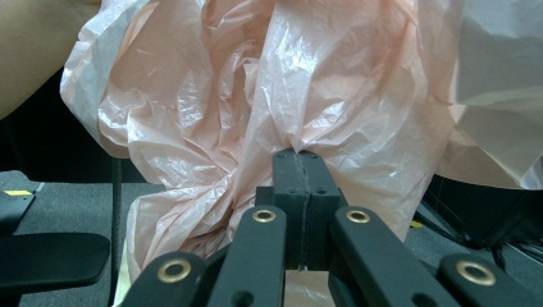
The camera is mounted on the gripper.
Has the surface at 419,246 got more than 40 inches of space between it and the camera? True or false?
true
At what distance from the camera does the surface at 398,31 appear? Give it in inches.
4.5 inches
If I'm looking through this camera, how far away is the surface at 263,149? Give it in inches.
4.5 inches
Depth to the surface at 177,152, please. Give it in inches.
5.4 inches
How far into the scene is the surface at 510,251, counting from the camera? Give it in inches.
65.2 inches
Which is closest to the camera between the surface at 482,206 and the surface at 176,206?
the surface at 176,206
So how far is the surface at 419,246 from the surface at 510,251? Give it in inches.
23.8 inches
